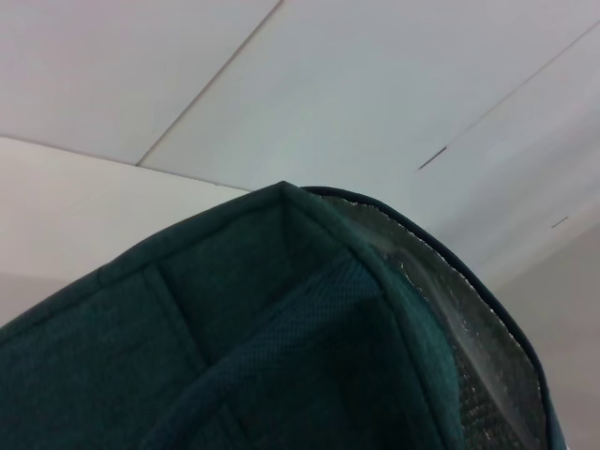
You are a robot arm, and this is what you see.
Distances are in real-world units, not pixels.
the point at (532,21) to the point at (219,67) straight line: 0.322 m
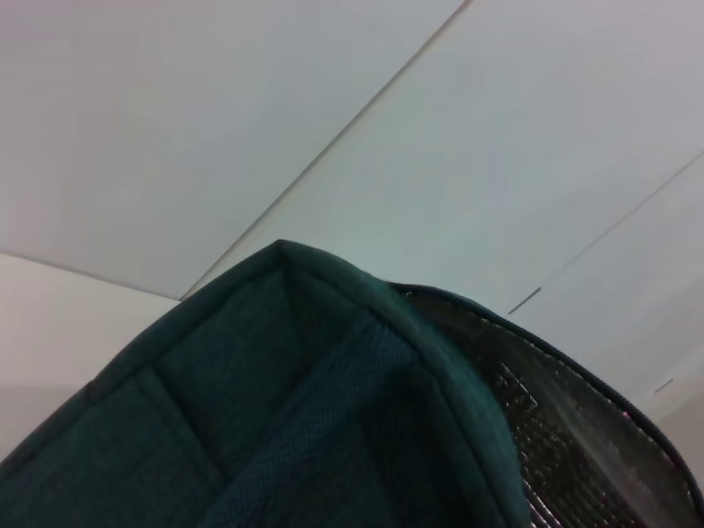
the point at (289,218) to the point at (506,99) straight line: 0.162 m
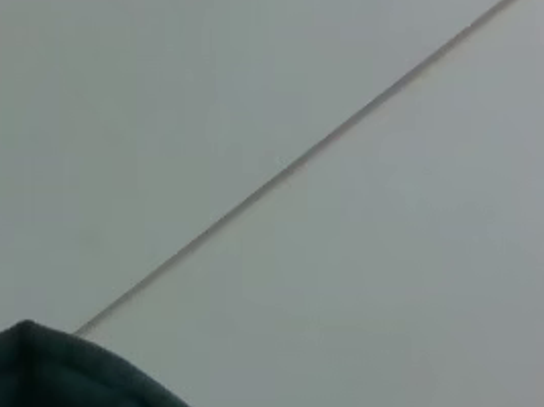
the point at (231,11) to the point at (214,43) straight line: 0.012 m
